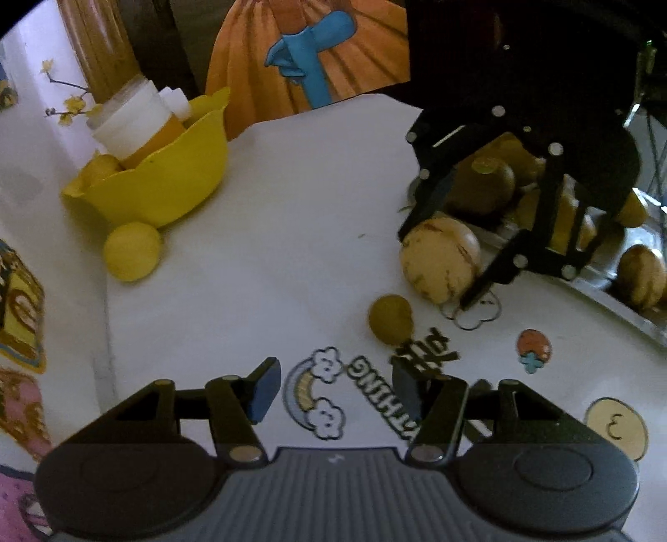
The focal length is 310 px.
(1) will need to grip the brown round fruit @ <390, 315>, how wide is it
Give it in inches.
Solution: 1.1in
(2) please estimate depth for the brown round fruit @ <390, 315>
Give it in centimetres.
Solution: 18.8cm
